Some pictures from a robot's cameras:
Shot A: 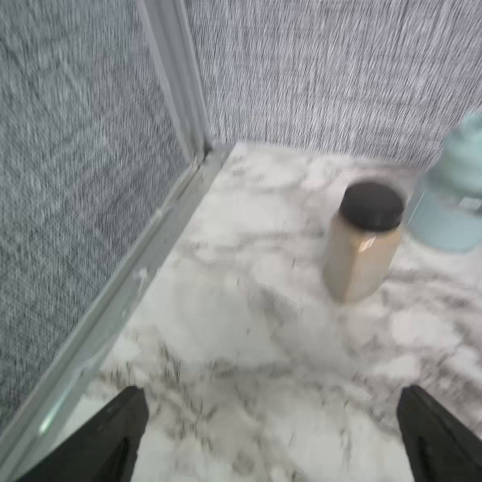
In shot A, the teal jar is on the right.
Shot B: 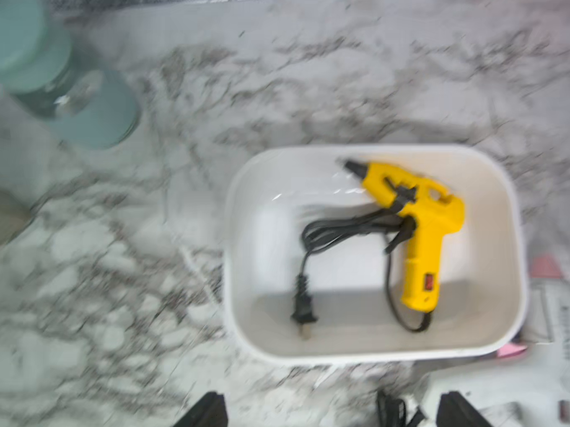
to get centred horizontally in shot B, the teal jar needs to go right.
